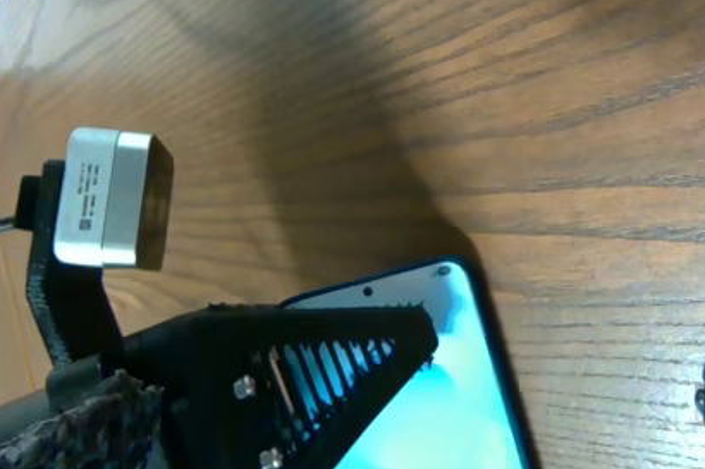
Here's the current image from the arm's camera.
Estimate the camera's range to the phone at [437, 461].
210 mm

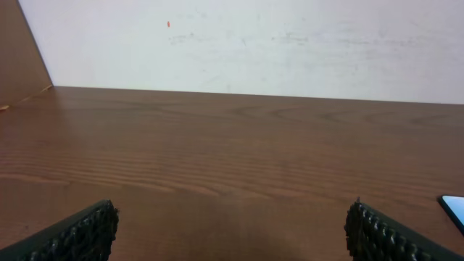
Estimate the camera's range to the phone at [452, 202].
304 mm

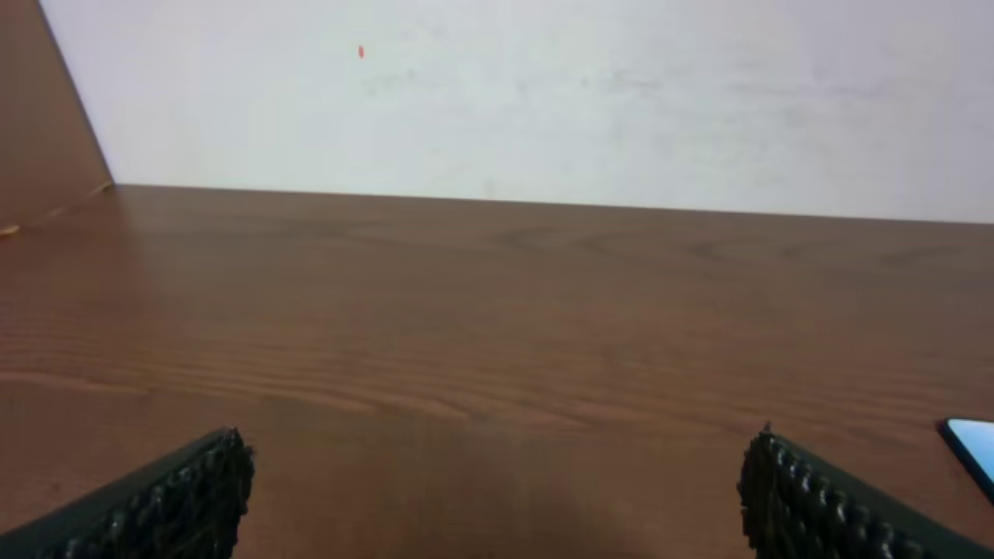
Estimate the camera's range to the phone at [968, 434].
304 mm

